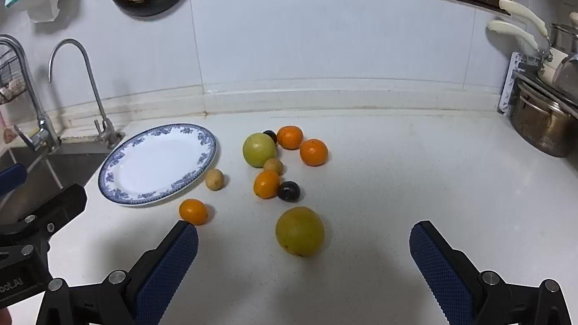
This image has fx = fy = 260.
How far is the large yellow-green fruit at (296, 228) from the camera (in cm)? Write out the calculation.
Actual size ≈ 4.9 cm
Edges: (282, 214), (318, 250)
Size in the image = √((318 - 282)² + (250 - 214)²) = 51 px
Depth = focal length · actual size / size in the image = 260 · 4.9 / 51 = 25.0 cm
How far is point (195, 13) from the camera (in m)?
0.422
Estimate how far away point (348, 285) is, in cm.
22.1
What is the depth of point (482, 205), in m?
0.291
